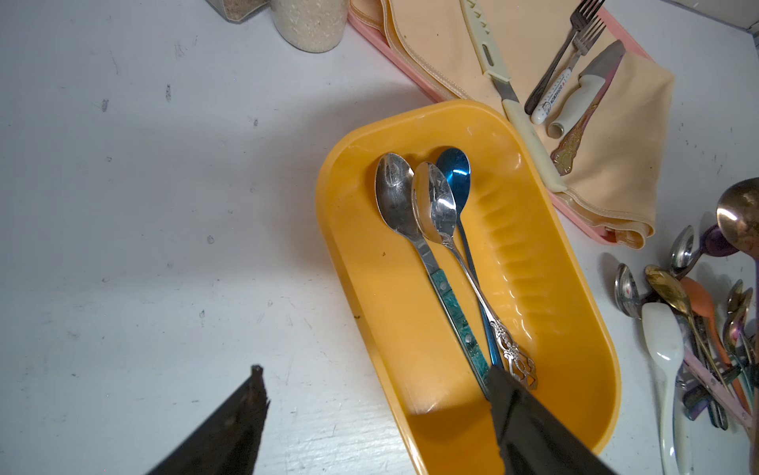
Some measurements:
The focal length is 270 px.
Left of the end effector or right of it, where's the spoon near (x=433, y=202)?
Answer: right
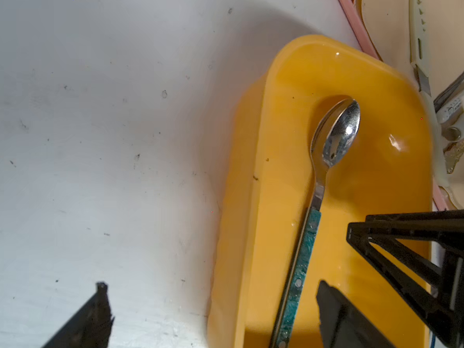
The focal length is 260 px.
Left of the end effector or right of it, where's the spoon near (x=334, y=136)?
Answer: right
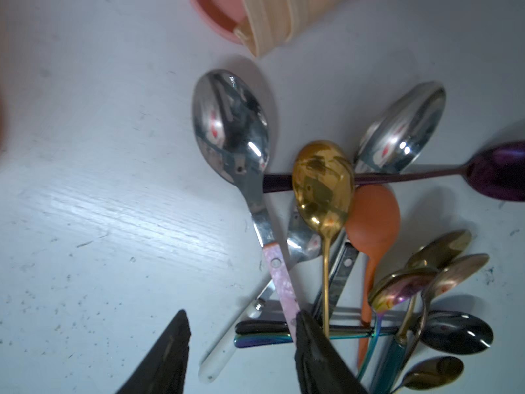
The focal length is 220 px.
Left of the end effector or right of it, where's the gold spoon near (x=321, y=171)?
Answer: right
